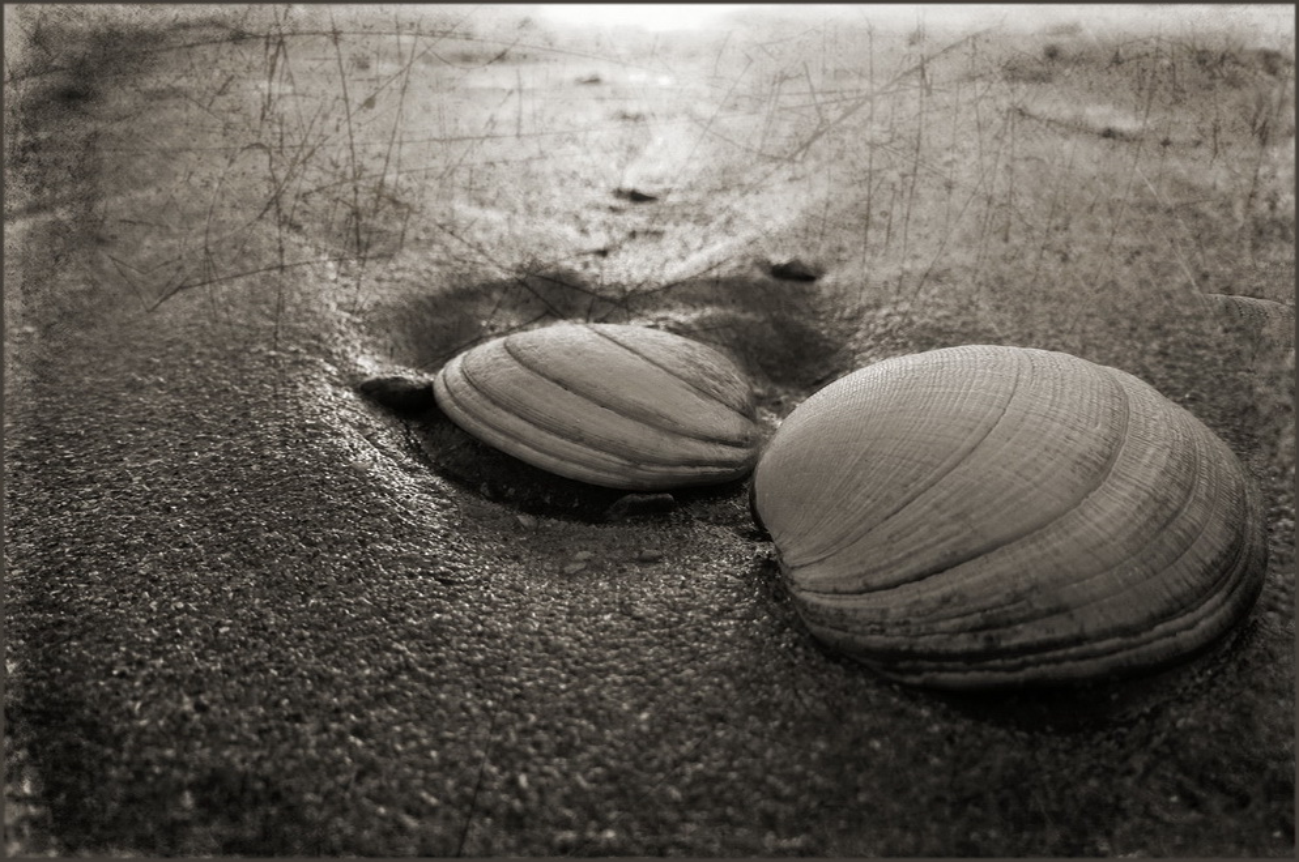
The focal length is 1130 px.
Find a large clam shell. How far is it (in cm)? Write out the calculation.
Position in the image: (1008, 519)
Edge pixels: (753, 491), (1263, 546)
Size in pixels = √((1263 − 753)² + (546 − 491)²) = 513 px
Real size ≈ 5.0 cm
Distance = focal length × real size / size in pixels = 1130 × 5.0 / 513 = 11.0 cm
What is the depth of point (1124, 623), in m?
0.105
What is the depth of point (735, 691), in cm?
10.8
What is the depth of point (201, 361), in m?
0.153
